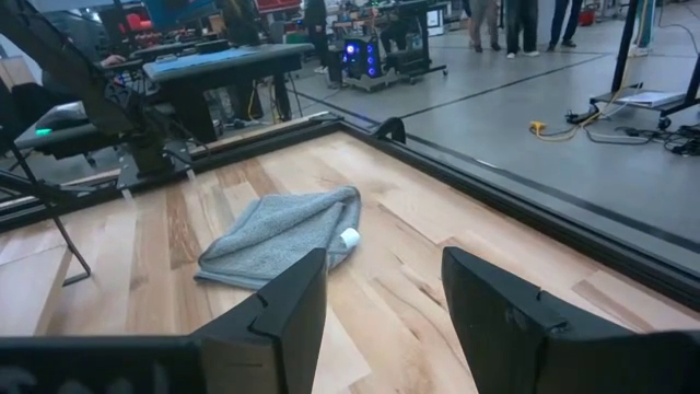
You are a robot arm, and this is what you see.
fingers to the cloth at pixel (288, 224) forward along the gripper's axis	29 cm
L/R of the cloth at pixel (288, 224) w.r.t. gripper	left
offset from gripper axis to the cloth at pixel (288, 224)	left 9 cm / down 12 cm
